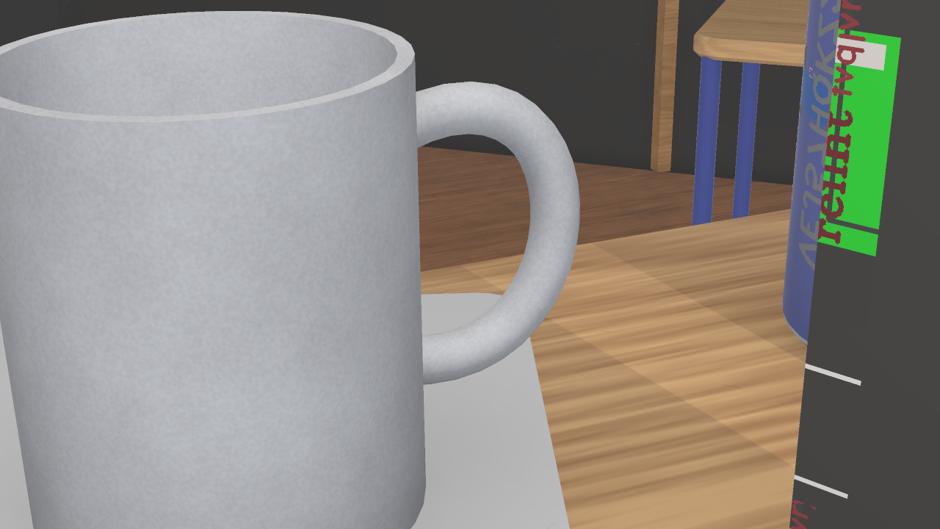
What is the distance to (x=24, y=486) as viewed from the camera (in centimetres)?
26.8

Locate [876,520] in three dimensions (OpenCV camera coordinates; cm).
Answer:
(4.2, 2.7, 14.0)

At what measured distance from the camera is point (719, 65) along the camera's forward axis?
1.84 m

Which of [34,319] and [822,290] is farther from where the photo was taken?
[34,319]

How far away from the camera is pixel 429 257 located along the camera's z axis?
7.599 feet

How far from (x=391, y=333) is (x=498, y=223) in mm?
2232

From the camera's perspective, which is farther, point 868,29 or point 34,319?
point 34,319

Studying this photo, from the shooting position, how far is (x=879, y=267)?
131 millimetres

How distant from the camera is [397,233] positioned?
22.9 centimetres

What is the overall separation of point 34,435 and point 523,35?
2.54 meters

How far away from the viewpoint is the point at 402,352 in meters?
0.24

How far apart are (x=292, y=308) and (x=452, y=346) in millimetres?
61

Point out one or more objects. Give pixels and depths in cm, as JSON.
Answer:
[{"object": "mug", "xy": [241, 267], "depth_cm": 20.8}]

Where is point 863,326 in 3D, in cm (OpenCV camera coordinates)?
(3.9, 0.6, 13.4)

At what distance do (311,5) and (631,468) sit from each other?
8.777ft

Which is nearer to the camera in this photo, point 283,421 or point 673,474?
point 283,421

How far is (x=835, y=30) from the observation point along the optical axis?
11.28 inches

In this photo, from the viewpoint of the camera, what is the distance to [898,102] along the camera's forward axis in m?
0.12
